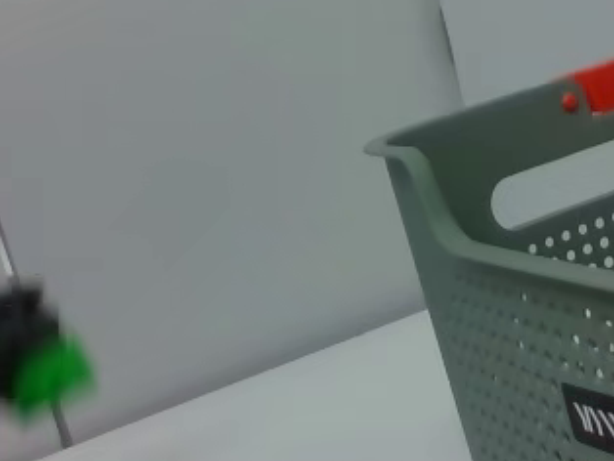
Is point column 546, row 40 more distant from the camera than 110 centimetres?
Nope
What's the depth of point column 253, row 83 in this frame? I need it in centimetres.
89.7
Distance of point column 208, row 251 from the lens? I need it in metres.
0.905
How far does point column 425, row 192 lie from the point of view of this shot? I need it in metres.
0.462
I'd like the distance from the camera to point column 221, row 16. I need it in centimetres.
88.3
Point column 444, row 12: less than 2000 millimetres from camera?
Yep
